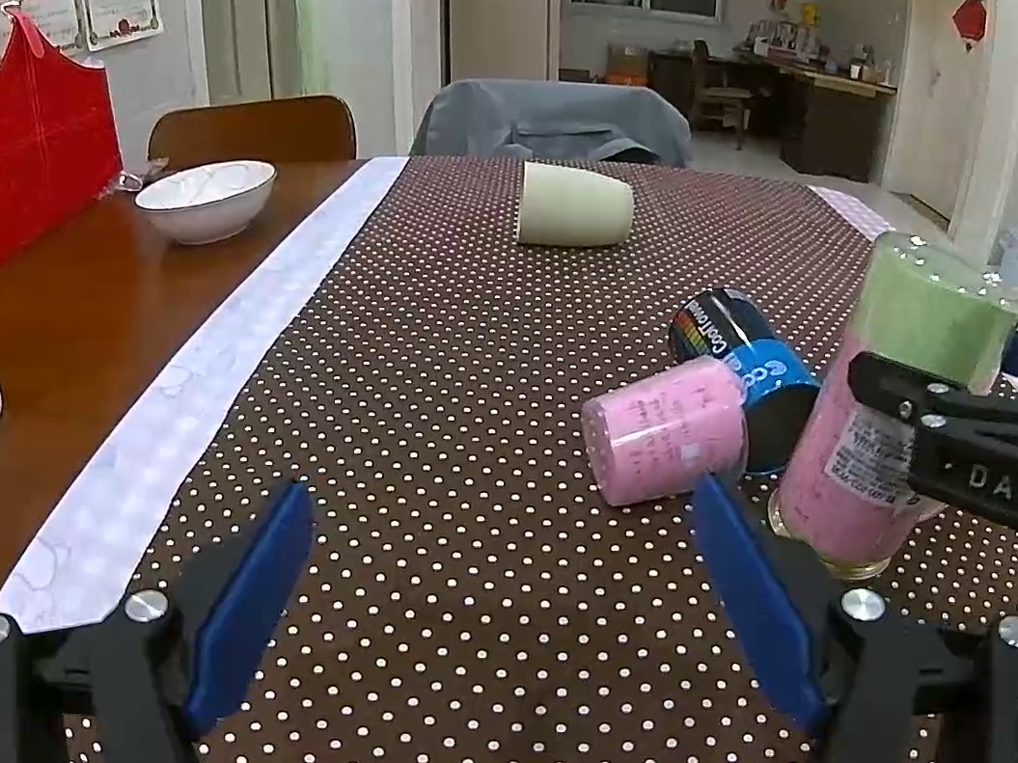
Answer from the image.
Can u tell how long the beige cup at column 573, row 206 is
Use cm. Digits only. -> 10.8
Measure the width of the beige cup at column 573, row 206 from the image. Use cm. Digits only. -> 7.4
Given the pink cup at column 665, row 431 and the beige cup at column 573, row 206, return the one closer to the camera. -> pink cup
